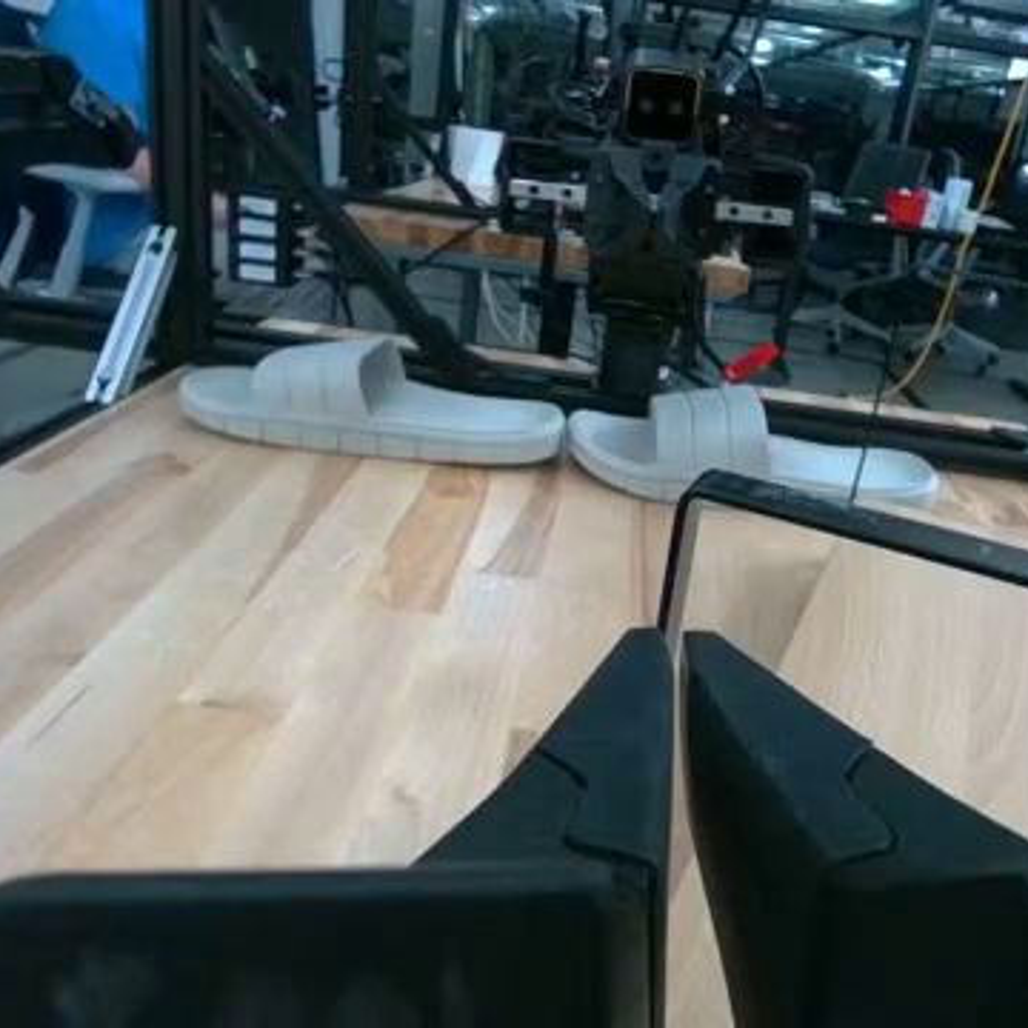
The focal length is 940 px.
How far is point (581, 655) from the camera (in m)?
0.44
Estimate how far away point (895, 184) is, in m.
4.30
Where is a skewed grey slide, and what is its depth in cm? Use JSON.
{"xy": [329, 398], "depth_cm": 60.5}
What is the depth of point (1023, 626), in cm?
42.9
